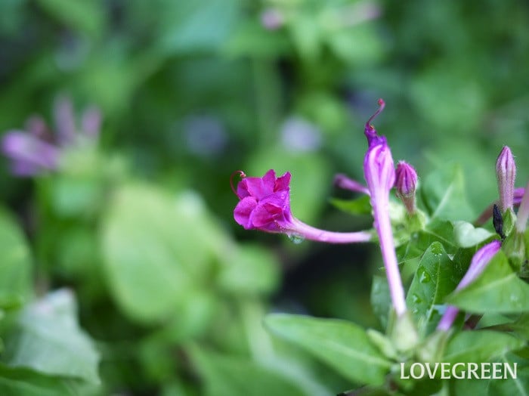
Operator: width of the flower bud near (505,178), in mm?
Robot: About 4 mm across.
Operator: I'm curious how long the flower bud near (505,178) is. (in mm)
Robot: I make the flower bud near (505,178) about 15 mm.
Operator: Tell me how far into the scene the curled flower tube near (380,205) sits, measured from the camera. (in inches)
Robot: Depth: 7.5 in.
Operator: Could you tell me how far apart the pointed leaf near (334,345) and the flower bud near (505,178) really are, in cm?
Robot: My estimate is 5.3 cm.
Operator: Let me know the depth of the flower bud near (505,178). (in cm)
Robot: Estimated at 18.9 cm.
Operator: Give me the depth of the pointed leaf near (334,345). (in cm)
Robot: The camera is 18.0 cm from the pointed leaf near (334,345).
